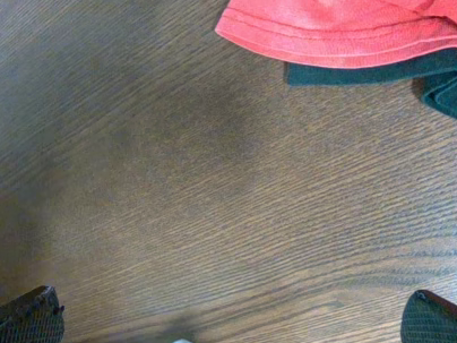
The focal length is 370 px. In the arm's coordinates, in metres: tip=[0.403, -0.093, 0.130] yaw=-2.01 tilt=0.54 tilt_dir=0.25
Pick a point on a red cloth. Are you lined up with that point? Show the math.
Red cloth: pixel (339, 19)
Going straight down, the gripper lands at: (314, 226)
Offset right in the picture ≈ 0.015 m
Offset up in the picture ≈ 0.121 m
Picture right, in the arm's axes = (cos(yaw), sin(yaw)) = (cos(-2.01), sin(-2.01)) = (-0.425, -0.905)
Picture up, in the arm's axes = (-sin(yaw), cos(yaw)) = (0.905, -0.425)
Move = offset right × picture right + offset up × picture up = 0.015 × (-0.425, -0.905) + 0.121 × (0.905, -0.425) = (0.103, -0.065) m
New position = tip + move = (0.403, -0.093) + (0.103, -0.065) = (0.506, -0.158) m
Distance to move = √(0.103² + (-0.065)²) = 0.122 m
Lined up (within 0.02 m)? 0.122 ≥ 0.02, so no
